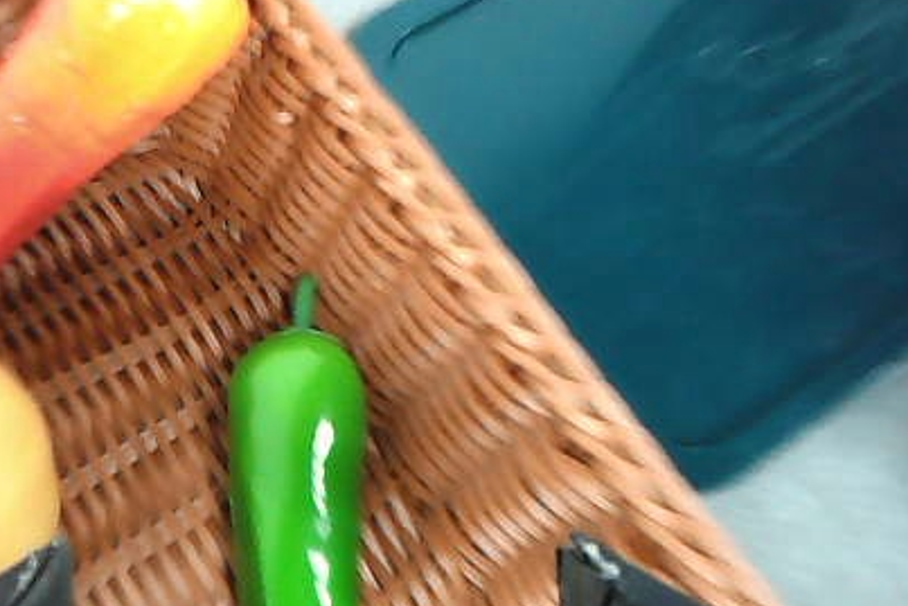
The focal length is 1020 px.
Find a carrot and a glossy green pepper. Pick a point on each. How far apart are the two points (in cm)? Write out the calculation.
Carrot: pixel (138, 16), depth ≈ 22.3 cm
Glossy green pepper: pixel (298, 399), depth ≈ 23.4 cm
Difference in the image plane ≈ 9.1 cm
Depth difference = 23.4 − 22.3 = 1.1 cm
Total distance = √(difference in the image plane² + depth difference²) = √(9.1² + 1.1²) = 9.2 cm
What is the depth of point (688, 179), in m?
0.301
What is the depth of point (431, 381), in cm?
24.5
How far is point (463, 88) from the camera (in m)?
0.306
